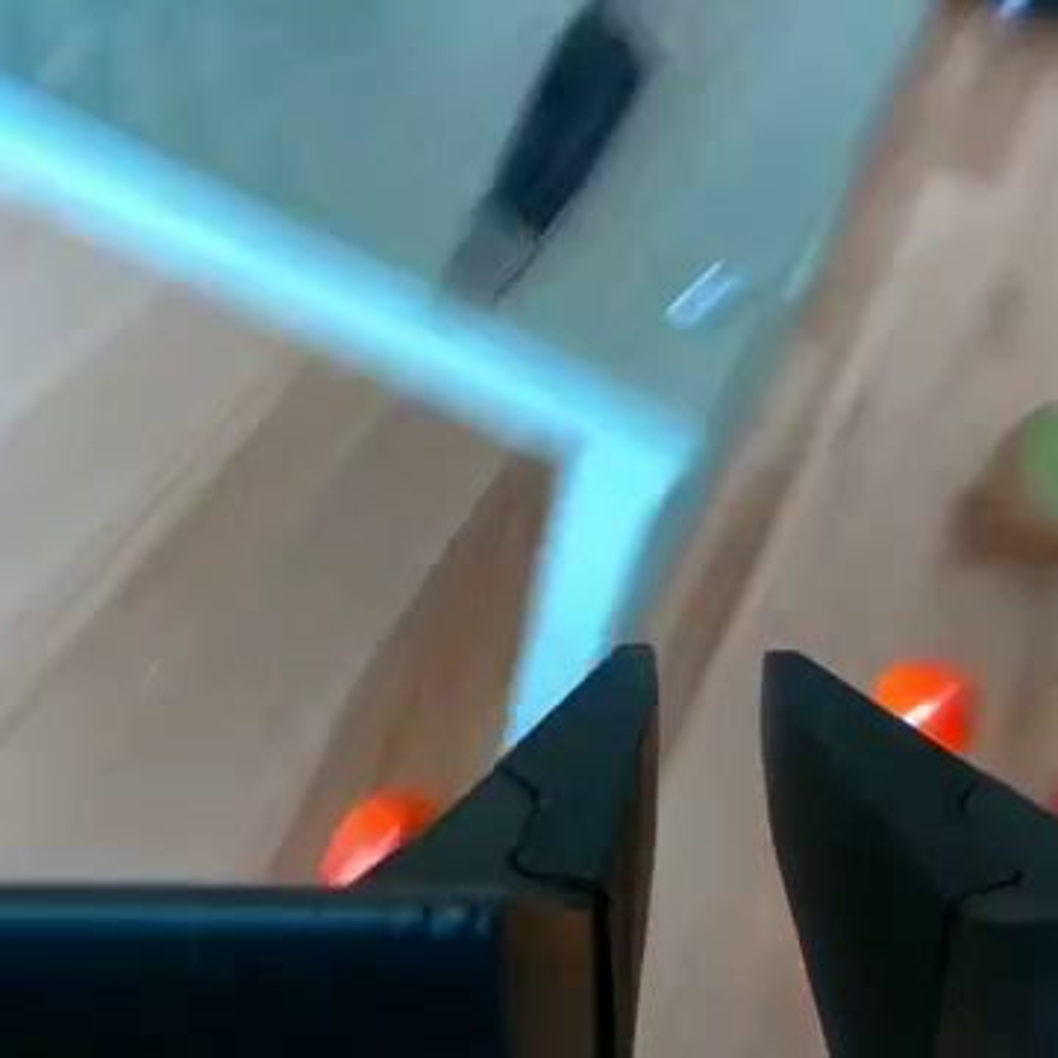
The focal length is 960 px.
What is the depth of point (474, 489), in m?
0.301
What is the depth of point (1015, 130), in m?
0.479
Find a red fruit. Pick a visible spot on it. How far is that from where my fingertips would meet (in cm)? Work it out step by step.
Where the fingertips would meet: at (705, 703), depth ≈ 11.0 cm
Red fruit: at (386, 821), depth ≈ 22.4 cm
Ahead = object depth - fingertip depth = 22.4 - 11.0 = 11.4 cm
Right of the fingertips ≈ -6.5 cm
Down from the fingertips ≈ 4.8 cm
Distance = √(ahead² + right² + down²) = √(11.4² + (-6.5)² + 4.8²) = 14.0 cm
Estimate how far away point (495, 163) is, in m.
0.152
